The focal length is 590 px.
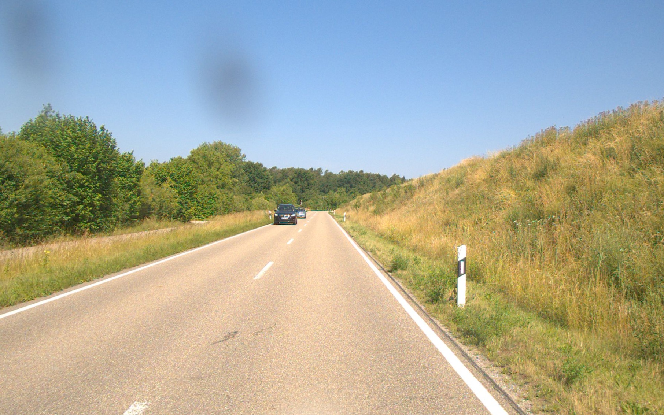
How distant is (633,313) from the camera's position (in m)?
6.66

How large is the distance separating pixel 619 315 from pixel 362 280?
5.83 meters

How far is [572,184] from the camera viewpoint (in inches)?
624

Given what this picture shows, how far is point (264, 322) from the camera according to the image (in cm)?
775

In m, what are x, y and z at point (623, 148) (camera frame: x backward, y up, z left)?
(-16.10, 1.53, -7.98)

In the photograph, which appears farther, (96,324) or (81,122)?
(81,122)

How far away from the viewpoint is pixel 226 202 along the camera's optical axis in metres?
77.3

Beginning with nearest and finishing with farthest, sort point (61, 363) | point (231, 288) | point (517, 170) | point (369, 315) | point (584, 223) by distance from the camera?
point (61, 363), point (369, 315), point (231, 288), point (584, 223), point (517, 170)

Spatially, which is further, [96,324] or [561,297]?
[561,297]

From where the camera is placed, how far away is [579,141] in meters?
23.9

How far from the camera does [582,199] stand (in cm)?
1460

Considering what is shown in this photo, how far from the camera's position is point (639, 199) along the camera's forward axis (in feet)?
43.1

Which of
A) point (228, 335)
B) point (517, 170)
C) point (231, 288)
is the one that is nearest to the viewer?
point (228, 335)

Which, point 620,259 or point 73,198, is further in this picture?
point 73,198

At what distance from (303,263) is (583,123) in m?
15.4

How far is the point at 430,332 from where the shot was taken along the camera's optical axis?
726 cm

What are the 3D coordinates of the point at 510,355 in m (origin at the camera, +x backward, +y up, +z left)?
(-6.14, -1.46, -1.85)

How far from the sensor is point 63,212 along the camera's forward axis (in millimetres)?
28808

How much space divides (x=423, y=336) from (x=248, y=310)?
9.27ft

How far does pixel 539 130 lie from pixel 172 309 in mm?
25679

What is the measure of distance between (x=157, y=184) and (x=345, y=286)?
39640 mm

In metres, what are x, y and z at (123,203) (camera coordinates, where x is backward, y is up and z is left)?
(-37.84, 0.28, 13.28)

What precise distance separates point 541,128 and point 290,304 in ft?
74.5
